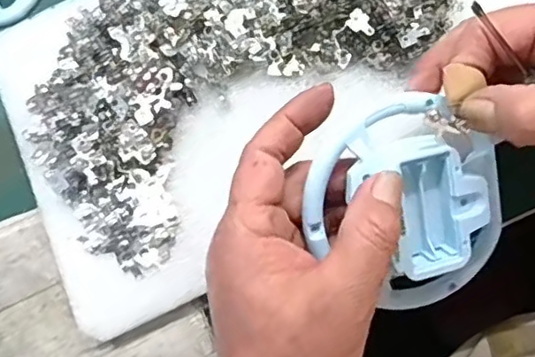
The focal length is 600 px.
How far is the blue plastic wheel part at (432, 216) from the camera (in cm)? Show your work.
Opposite edges: (403, 93), (403, 311)
Actual size ≈ 10.3 cm
Size in the image = 311 - 93 = 218 px
Depth = focal length · actual size / size in the image = 600 · 10.3 / 218 = 28.3 cm
